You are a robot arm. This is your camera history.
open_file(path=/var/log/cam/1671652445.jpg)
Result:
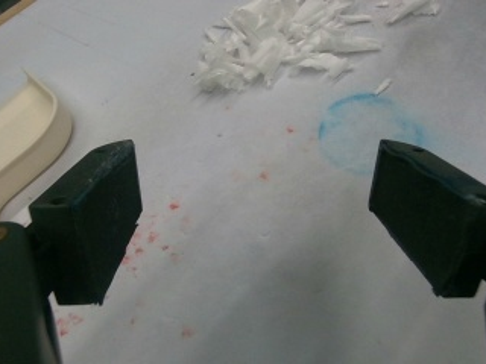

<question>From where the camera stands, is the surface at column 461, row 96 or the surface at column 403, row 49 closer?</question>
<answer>the surface at column 461, row 96</answer>
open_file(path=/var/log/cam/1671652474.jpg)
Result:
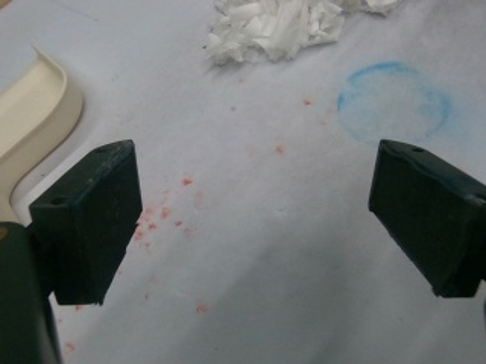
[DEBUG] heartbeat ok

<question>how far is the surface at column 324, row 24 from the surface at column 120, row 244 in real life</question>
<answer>156mm</answer>
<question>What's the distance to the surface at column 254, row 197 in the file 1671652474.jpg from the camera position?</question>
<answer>142mm</answer>
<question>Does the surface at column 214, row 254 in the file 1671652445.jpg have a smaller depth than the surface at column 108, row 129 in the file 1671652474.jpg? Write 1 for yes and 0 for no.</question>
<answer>1</answer>
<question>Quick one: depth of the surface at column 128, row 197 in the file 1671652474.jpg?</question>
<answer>100mm</answer>
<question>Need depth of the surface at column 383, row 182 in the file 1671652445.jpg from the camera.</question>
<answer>101mm</answer>
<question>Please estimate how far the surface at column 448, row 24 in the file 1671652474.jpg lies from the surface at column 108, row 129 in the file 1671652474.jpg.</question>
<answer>186mm</answer>
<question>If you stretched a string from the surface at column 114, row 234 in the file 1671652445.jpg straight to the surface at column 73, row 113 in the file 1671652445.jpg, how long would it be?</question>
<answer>169mm</answer>
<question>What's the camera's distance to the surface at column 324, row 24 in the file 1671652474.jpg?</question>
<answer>179mm</answer>
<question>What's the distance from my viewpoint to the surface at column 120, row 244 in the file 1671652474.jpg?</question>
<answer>93mm</answer>
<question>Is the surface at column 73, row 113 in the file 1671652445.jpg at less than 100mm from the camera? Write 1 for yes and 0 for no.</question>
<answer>0</answer>
